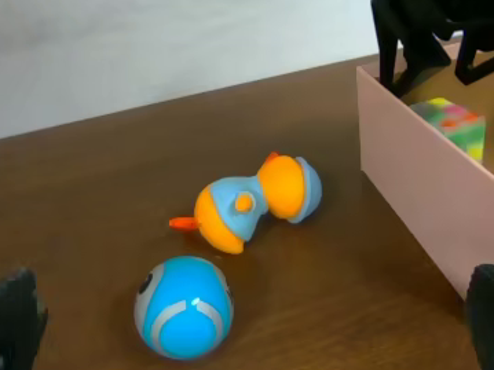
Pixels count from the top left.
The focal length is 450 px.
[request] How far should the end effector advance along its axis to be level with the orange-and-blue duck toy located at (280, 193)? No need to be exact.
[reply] 22 centimetres
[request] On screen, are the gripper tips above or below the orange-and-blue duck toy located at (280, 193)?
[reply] below
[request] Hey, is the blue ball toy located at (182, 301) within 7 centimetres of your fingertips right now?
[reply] no
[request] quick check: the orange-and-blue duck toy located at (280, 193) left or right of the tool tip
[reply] right
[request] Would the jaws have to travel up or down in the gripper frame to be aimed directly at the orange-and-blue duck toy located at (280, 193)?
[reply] down
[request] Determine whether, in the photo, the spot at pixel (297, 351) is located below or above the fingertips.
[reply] below
